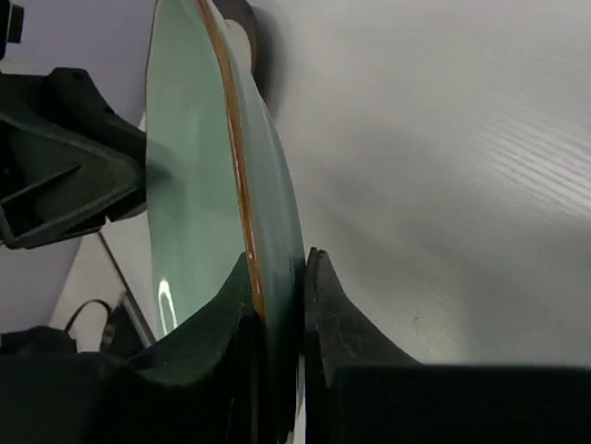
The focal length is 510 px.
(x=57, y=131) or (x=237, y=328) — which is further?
(x=57, y=131)

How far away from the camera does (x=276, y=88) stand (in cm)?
49.7

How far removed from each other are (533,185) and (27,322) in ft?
2.636

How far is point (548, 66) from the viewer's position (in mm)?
293

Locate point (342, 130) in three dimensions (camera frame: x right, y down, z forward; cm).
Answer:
(3.8, -7.6, 41.8)

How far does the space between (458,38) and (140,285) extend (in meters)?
0.476

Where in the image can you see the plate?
(190, 194)

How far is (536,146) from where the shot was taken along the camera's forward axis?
29.2 centimetres

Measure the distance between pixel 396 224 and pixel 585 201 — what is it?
0.413 ft

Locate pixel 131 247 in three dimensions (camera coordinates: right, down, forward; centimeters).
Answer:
(-21.7, 3.4, 68.4)

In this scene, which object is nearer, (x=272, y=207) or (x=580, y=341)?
(x=272, y=207)

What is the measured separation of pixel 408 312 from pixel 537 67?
17.4cm

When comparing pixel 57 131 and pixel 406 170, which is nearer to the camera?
pixel 57 131

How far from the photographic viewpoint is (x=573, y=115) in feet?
0.912

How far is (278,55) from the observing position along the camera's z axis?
50.2 centimetres

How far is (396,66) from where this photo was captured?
15.10 inches

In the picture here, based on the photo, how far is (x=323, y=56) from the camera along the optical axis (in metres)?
0.450

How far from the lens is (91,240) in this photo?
2.563 feet
